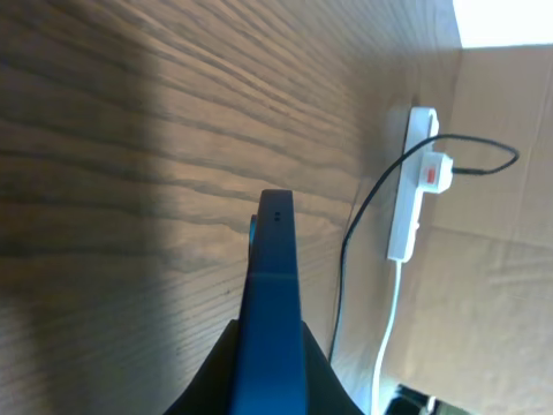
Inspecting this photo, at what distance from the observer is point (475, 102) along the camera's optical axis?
0.830 m

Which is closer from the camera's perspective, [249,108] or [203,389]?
[203,389]

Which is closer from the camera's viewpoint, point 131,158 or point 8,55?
point 8,55

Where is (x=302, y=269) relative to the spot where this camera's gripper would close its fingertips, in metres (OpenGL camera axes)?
(0.021, -0.011, -0.177)

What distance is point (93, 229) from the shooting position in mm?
119

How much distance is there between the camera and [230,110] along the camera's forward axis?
169mm

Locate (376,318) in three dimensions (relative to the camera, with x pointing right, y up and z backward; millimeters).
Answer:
(141, -157, -530)

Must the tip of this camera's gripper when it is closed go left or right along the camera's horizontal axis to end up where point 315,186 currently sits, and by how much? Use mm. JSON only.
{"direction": "right", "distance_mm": 29}

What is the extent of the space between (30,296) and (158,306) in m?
0.053

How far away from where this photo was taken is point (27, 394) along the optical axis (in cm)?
10.9

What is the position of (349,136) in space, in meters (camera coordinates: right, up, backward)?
(0.060, 0.058, -0.309)

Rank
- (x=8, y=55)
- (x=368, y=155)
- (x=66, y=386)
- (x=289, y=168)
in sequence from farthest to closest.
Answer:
1. (x=368, y=155)
2. (x=289, y=168)
3. (x=66, y=386)
4. (x=8, y=55)

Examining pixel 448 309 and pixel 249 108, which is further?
pixel 448 309

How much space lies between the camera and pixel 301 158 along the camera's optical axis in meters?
0.240

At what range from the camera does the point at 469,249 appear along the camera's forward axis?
845 millimetres

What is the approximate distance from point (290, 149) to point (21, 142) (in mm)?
150

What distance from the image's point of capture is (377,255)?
469 millimetres

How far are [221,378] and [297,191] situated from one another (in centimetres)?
18.4

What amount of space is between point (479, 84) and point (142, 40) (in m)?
0.883

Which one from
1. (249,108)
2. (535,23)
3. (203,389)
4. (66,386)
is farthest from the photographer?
(535,23)

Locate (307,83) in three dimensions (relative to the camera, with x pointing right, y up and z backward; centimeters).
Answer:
(1.9, 7.5, -22.8)

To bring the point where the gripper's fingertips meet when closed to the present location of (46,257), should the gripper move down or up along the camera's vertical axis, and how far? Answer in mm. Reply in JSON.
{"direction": "up", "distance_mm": 19}

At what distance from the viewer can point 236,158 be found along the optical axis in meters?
0.180

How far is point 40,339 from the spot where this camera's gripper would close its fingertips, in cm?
7.0

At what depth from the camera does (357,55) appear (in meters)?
0.293

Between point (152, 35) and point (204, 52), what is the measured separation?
2.6cm

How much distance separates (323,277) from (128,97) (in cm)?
22.9
